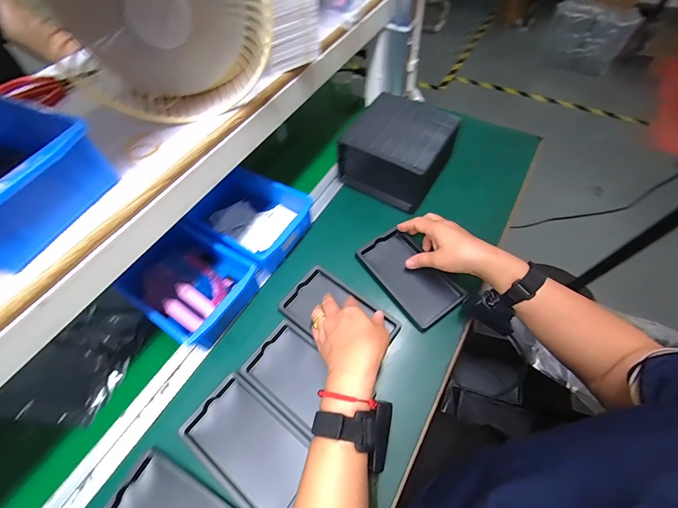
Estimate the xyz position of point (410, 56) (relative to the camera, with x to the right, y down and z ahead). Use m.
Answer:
(0.141, -0.390, 0.625)

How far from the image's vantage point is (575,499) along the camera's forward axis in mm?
212

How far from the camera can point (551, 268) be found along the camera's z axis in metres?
1.25

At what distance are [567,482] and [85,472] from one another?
50.1cm

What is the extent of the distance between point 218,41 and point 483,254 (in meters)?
0.40

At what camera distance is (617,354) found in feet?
1.22

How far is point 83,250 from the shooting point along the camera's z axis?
0.28 metres

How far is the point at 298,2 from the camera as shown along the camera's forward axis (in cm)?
35.1

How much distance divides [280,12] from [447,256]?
0.36 metres

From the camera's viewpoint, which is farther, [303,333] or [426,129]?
[426,129]

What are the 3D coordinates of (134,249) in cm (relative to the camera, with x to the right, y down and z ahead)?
(-26.1, -0.6, 40.4)

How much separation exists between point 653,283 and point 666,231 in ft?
0.76

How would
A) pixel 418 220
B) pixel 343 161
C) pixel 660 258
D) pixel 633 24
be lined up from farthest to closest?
pixel 633 24 > pixel 660 258 > pixel 343 161 > pixel 418 220

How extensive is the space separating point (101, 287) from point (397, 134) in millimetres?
477

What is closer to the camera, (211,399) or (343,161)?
(211,399)

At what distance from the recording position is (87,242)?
276 mm

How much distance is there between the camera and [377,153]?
0.51 metres

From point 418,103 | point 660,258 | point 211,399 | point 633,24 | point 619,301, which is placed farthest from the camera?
point 633,24

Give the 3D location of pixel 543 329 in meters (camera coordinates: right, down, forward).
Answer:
(0.263, 0.097, 0.406)

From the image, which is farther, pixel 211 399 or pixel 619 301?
pixel 619 301

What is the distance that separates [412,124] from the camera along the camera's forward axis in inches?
20.98

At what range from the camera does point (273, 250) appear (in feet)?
1.59

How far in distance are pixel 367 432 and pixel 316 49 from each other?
44.9cm
